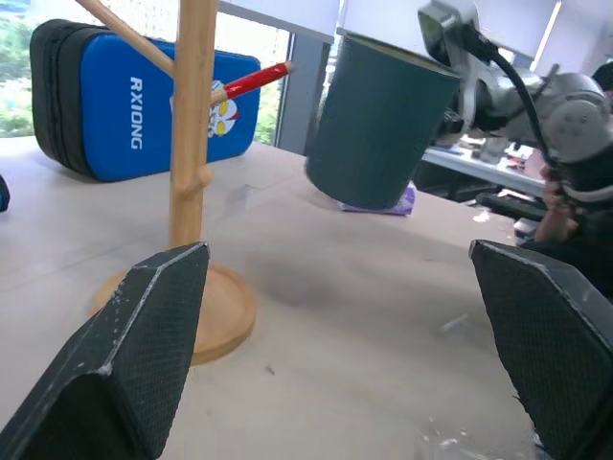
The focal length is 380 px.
Between point x=110, y=103 and point x=101, y=279, which is nearer the lens?
=> point x=101, y=279
Which one is deeper in the image, point x=395, y=250 or point x=194, y=65?
=> point x=395, y=250
Looking at this photo, what's the depth of point x=337, y=68?
=> 29.1 cm
